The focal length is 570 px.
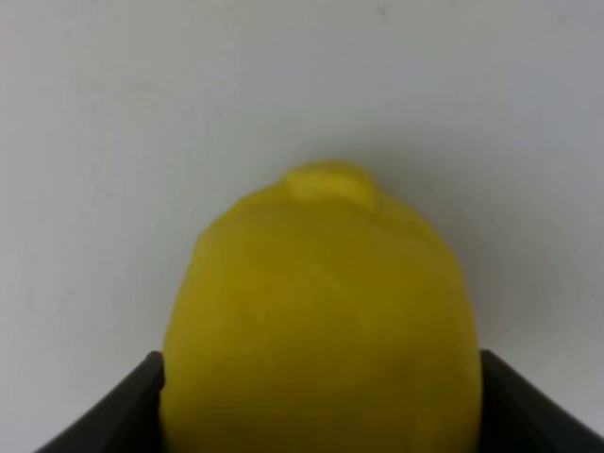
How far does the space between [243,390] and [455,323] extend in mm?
34

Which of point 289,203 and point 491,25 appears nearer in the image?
point 289,203

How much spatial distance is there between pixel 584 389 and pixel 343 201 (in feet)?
0.304

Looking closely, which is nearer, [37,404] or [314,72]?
[314,72]

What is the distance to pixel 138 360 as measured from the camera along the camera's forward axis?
15.2 cm

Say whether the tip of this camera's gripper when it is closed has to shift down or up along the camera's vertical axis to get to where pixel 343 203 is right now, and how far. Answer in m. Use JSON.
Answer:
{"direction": "up", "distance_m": 0.035}

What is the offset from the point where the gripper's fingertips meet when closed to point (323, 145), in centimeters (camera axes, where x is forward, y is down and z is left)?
(1.2, -5.0, 0.0)

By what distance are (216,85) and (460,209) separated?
0.065 metres

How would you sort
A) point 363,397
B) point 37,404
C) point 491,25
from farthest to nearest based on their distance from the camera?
point 37,404 → point 491,25 → point 363,397

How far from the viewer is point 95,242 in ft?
0.478

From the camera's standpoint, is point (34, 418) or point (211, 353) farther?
point (34, 418)

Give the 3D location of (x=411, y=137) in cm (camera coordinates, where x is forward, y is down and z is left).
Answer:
(13.4, -2.2, -2.4)

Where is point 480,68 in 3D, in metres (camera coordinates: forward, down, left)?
(0.129, -0.036, -0.039)

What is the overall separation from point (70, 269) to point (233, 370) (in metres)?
0.085

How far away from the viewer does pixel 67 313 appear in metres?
0.151

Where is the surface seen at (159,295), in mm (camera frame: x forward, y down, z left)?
(148, 17, 38)

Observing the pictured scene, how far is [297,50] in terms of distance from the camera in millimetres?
131

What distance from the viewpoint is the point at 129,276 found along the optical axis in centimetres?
14.7

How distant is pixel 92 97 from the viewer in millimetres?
137

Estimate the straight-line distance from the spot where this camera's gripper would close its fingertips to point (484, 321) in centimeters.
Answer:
4.6

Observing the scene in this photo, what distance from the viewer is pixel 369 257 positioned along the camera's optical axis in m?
0.087

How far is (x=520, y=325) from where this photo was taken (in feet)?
0.474

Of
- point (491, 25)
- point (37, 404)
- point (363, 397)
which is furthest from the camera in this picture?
point (37, 404)

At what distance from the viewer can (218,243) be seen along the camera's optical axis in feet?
0.304

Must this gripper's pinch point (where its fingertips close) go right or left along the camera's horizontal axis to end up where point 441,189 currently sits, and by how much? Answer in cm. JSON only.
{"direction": "right", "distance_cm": 2.8}

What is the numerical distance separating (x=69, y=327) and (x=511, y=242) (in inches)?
4.52
